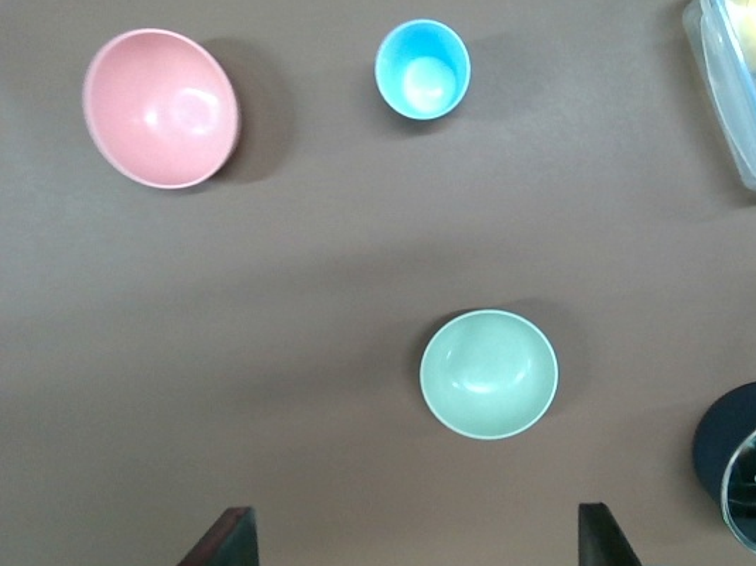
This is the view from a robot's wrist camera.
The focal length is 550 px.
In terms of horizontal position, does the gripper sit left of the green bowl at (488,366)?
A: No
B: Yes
B

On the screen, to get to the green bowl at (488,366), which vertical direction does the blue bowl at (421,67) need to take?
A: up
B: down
B

